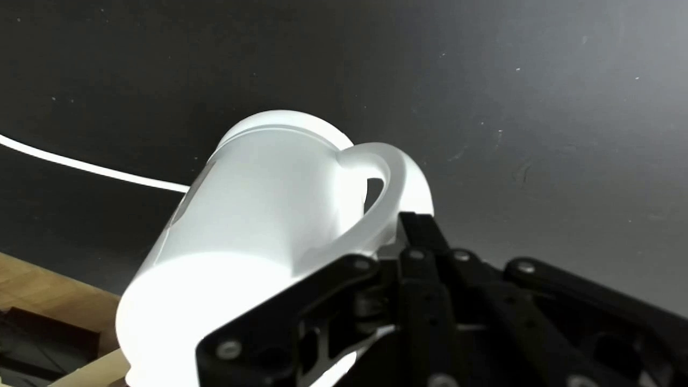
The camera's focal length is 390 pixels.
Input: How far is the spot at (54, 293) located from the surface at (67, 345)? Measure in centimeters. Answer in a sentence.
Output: It's about 22.0 centimeters.
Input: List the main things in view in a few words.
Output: White mug, white cord, dark surface, black gripper
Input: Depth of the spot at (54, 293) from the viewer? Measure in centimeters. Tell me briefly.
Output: 159.3 centimeters or so.
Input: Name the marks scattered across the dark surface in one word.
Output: Specks
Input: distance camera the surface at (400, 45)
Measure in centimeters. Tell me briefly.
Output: Somewhere near 28.5 centimeters.
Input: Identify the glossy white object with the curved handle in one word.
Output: Mug
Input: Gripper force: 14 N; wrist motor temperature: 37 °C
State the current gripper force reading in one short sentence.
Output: The gripper force is 14 N.
